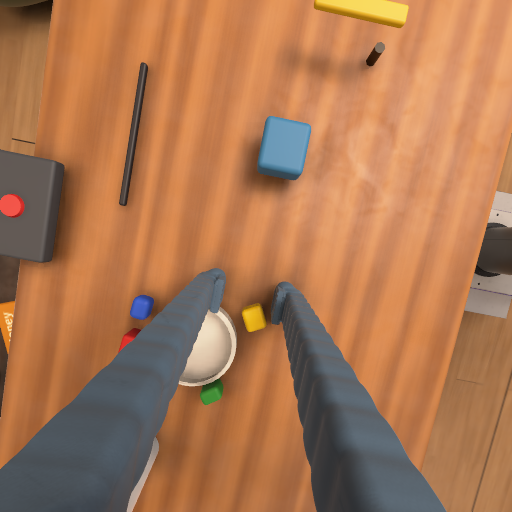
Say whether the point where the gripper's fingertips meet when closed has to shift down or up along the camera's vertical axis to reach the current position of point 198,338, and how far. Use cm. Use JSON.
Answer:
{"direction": "down", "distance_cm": 6.0}

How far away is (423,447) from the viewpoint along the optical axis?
1.110ft

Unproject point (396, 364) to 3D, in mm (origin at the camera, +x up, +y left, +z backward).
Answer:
(-145, -188, -328)

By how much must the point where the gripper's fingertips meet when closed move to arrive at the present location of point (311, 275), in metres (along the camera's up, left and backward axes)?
(0.023, -0.081, -0.018)

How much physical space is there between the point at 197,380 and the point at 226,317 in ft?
0.32

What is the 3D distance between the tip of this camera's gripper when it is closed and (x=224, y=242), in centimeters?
7.3

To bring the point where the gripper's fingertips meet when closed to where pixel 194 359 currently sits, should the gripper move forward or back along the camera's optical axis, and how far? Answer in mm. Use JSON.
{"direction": "forward", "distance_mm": 23}

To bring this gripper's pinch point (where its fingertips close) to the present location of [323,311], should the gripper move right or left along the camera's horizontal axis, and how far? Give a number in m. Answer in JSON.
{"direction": "right", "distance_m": 0.098}

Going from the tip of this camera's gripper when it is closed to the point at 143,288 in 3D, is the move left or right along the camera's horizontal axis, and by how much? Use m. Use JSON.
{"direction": "left", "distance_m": 0.136}

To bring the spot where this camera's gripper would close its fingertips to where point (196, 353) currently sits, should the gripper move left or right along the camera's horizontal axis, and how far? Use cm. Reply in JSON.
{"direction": "left", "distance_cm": 6.9}

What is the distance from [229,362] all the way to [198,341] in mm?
49

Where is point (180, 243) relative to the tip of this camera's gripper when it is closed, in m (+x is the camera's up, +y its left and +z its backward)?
(0.064, 0.087, -0.012)

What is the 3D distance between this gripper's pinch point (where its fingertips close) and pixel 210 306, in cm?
5.3

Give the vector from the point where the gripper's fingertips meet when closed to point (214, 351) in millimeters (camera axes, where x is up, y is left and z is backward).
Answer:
(-77, 45, -22)

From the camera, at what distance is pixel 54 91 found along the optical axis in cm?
29.6

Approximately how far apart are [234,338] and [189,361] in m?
0.07

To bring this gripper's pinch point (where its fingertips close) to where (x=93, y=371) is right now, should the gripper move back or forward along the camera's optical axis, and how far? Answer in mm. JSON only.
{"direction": "forward", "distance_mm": 24}

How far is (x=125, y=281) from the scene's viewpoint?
314mm

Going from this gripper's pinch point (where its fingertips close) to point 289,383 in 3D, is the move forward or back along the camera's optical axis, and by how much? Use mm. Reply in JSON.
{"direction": "forward", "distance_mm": 29}

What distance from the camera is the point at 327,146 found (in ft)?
1.00
